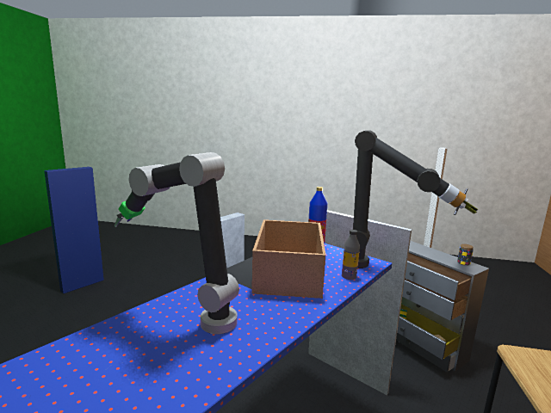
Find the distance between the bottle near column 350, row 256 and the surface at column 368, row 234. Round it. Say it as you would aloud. Nineteen centimetres
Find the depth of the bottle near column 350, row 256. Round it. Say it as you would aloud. One hundred forty-one centimetres
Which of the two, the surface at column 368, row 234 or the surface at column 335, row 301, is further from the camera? The surface at column 368, row 234
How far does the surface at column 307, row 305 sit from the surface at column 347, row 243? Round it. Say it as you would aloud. Thirty-two centimetres
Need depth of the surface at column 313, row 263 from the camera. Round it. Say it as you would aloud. One hundred twenty-four centimetres
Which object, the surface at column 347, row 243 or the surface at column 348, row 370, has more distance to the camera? The surface at column 348, row 370
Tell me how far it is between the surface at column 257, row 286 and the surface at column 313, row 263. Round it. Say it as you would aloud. Twenty-two centimetres
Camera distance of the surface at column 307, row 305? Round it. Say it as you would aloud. One hundred twenty-three centimetres
